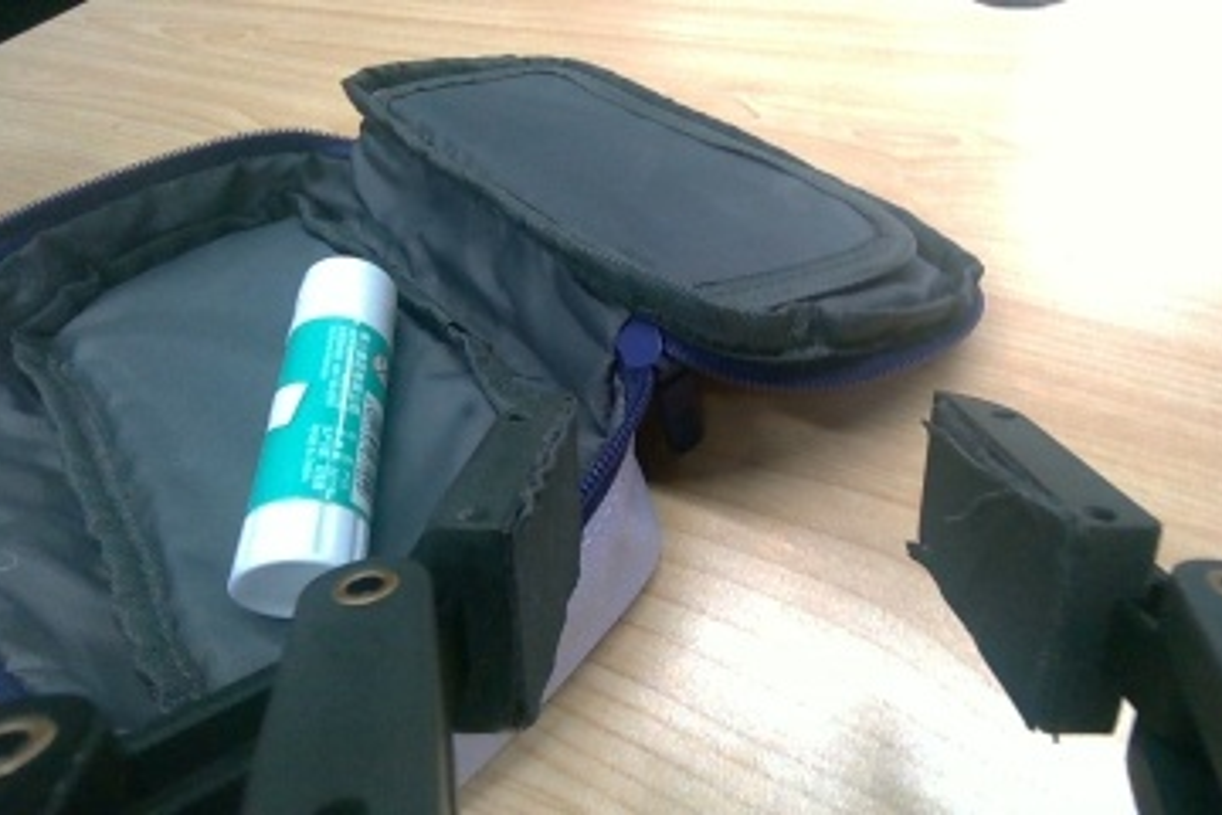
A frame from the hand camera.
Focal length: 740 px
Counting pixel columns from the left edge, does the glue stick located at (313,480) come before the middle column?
Yes.

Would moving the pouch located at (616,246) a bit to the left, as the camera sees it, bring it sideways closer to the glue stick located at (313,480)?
Yes.

